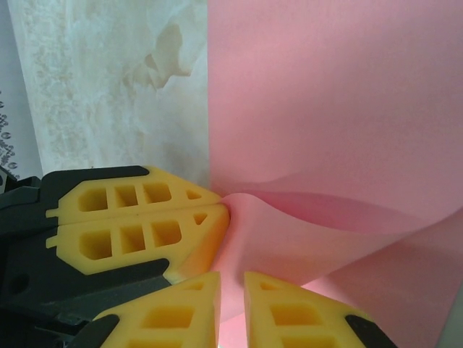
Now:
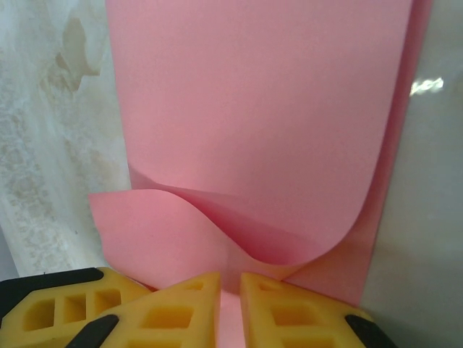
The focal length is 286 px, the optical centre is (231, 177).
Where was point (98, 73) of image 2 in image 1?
[188, 74]
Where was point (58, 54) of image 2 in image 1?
[149, 54]
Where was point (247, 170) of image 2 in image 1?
[337, 173]
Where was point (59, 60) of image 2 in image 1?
[148, 60]
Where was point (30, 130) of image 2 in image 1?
[102, 120]
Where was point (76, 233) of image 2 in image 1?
hidden
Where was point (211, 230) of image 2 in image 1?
[290, 226]
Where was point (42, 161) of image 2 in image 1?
[109, 149]
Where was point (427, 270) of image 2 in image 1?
out of view
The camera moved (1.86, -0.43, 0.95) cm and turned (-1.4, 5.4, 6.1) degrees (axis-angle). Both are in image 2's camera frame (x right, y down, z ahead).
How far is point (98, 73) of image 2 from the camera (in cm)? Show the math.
Same point in image 1: (188, 74)
Lens distortion: small
With the camera's turn undone = (188, 74) rotated by (1.4, -5.4, -6.1) degrees = (148, 71)
Disparity in x = 148 - 98 = 50 px
Pixels from centre = 148 - 231 = -83 px
Depth = (focal length * move right - pixels from centre * move ahead) / disparity = (286 * 1.86 - (-83) * 0.95) / 50 = (531.96 - (-78.85)) / 50 = 610.81 / 50 = 12.2 cm
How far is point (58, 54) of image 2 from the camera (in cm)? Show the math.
Same point in image 1: (149, 54)
Lens distortion: small
With the camera's turn undone = (149, 54) rotated by (1.4, -5.4, -6.1) degrees = (104, 53)
Disparity in x = 104 - 58 = 46 px
Pixels from centre = 104 - 231 = -127 px
Depth = (focal length * move right - pixels from centre * move ahead) / disparity = (286 * 1.86 - (-127) * 0.95) / 46 = (531.96 - (-120.65)) / 46 = 652.61 / 46 = 14.2 cm
